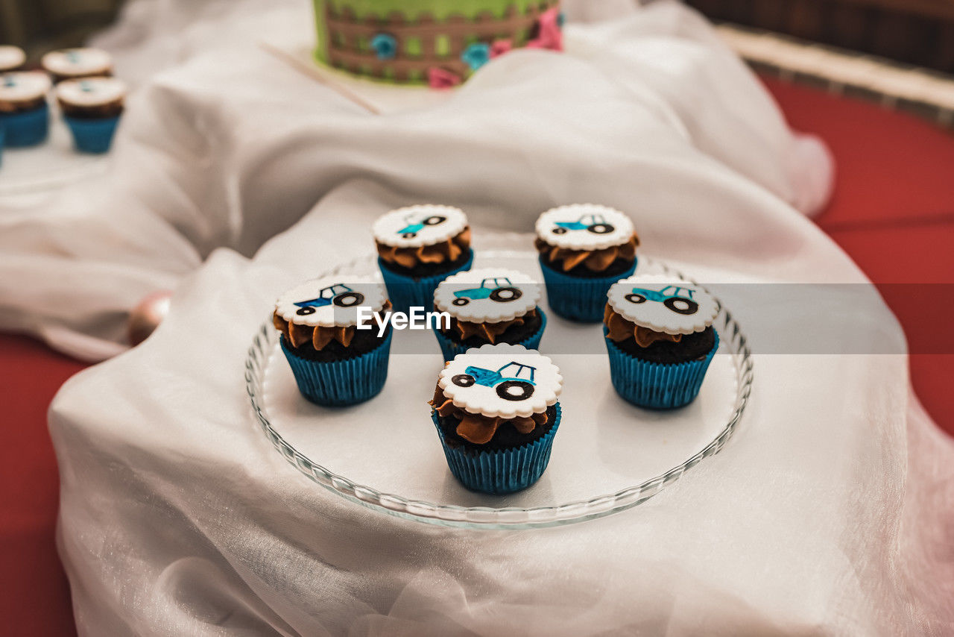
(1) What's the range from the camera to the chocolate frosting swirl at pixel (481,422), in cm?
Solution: 65.0 centimetres
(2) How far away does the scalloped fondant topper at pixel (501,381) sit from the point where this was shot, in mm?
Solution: 665 millimetres
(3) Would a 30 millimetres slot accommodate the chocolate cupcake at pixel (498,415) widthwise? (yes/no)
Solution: no
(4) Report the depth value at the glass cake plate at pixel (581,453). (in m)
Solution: 0.684 metres
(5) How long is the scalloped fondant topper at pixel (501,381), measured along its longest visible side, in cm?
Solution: 6.8 centimetres
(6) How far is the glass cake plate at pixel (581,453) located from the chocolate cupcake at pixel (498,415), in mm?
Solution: 66 millimetres
